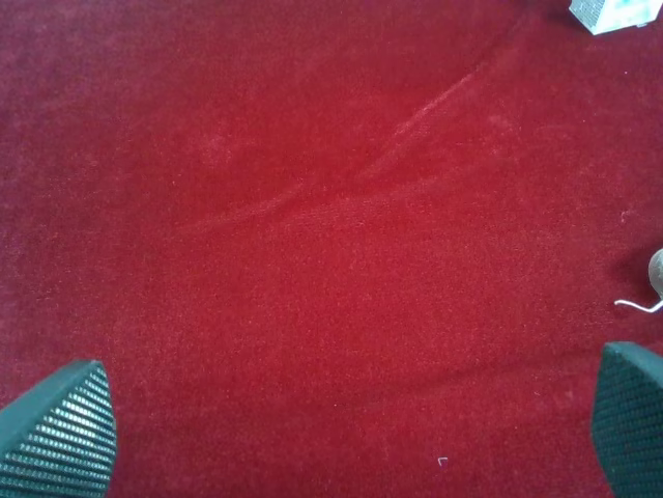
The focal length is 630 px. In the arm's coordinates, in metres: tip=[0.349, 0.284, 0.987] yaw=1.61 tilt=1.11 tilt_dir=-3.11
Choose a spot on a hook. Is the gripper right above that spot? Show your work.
Hook: pixel (637, 305)
Where the gripper would land: below the image
Offset right in the image ≈ 0.189 m
Offset up in the image ≈ 0.172 m
Image right, in the arm's axes = (cos(yaw), sin(yaw)) = (cos(1.61), sin(1.61)) = (-0.039, 0.999)
Image up, in the arm's axes = (-sin(yaw), cos(yaw)) = (-0.999, -0.039)
Move = offset right × image right + offset up × image up = 0.189 × (-0.039, 0.999) + 0.172 × (-0.999, -0.039) = (-0.179, 0.182) m
Goal = tip + move = (0.349, 0.284) + (-0.179, 0.182) = (0.170, 0.466) m
Length of the move = √((-0.179)² + 0.182²) = 0.255 m
Lined up (within 0.02 m)? 0.255 ≥ 0.02, so no
